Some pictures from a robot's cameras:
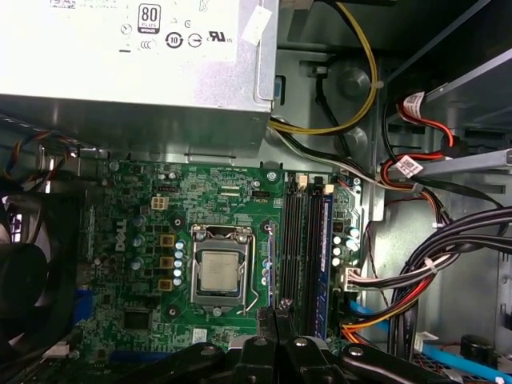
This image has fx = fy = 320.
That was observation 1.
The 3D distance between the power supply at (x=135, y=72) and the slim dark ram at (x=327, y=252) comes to 18.7 cm.
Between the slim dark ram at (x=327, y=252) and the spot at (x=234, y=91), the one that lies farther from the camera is the slim dark ram at (x=327, y=252).
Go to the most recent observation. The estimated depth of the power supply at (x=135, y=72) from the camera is 12.4 cm.
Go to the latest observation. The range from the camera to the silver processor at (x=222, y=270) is 26.0 cm.
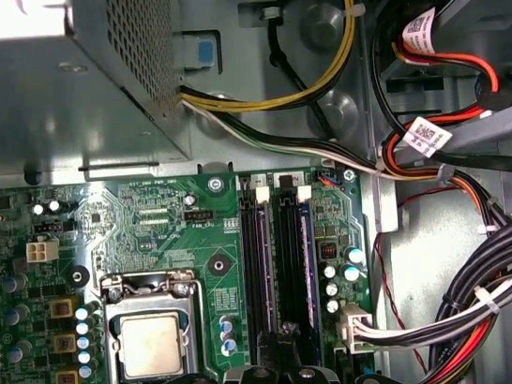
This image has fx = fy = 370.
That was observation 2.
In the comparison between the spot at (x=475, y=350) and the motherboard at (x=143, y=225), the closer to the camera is the spot at (x=475, y=350).
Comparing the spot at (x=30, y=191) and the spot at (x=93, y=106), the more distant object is the spot at (x=30, y=191).
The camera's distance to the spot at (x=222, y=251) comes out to 20.0 cm.
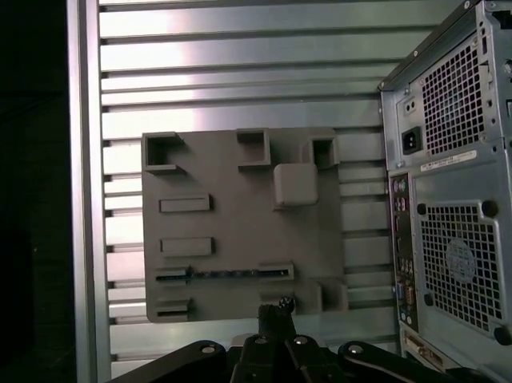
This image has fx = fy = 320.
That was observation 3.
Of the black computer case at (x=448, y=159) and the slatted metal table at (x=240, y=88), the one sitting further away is the slatted metal table.
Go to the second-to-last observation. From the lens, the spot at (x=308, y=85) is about 21.7 cm away.
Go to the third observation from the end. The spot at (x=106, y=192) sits 26.2 cm from the camera.
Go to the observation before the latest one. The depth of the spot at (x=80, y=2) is 6.5 cm.
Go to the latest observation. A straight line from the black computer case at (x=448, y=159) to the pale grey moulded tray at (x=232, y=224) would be 21.2 cm long.
